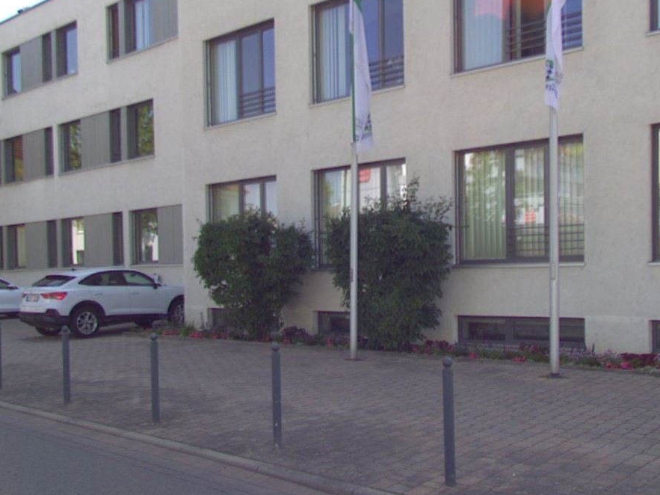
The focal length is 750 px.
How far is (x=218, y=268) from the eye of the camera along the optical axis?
1437cm

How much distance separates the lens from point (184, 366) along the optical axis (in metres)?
12.0

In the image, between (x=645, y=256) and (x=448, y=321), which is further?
(x=448, y=321)

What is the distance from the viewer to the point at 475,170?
13.2m

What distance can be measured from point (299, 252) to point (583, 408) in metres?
7.76

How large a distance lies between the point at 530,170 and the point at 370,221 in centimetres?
295

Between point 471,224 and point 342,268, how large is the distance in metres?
2.59

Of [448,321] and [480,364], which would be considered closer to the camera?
[480,364]

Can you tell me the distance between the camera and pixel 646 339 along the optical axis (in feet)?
35.2

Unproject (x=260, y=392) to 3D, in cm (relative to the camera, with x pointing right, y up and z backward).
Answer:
(-87, -177, -931)

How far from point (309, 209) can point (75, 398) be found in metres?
6.96

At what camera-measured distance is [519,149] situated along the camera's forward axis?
1243 cm

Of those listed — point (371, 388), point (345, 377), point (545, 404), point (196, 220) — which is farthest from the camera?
point (196, 220)

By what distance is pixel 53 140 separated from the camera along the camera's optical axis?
88.6 feet

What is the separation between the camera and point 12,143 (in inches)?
1172

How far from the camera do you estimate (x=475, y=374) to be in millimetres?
9914

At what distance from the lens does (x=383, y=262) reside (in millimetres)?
11832

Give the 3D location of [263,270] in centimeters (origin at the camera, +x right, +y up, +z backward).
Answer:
(-126, -44, -1443)

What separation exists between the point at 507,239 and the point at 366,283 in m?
2.57

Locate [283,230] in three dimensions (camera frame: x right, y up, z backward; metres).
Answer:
(-0.95, 0.34, -15.51)

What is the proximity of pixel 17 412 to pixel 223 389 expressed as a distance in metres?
2.44

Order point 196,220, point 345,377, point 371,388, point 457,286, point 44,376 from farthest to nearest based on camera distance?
point 196,220 → point 457,286 → point 44,376 → point 345,377 → point 371,388
